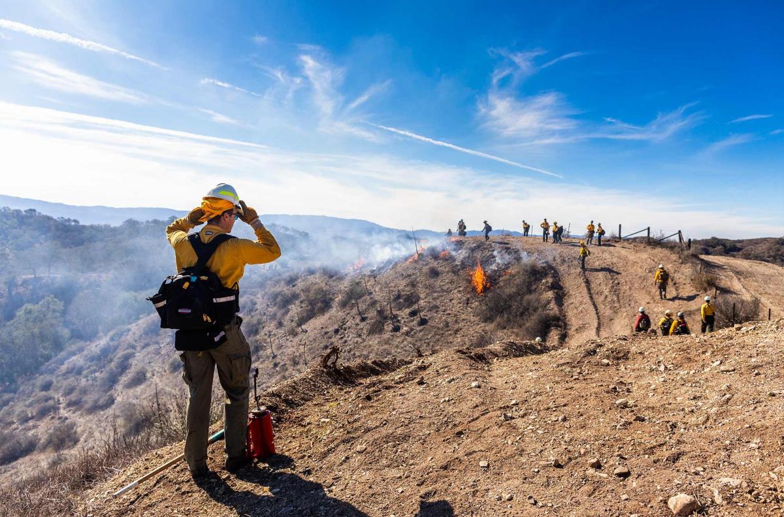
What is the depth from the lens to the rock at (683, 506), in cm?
217.4
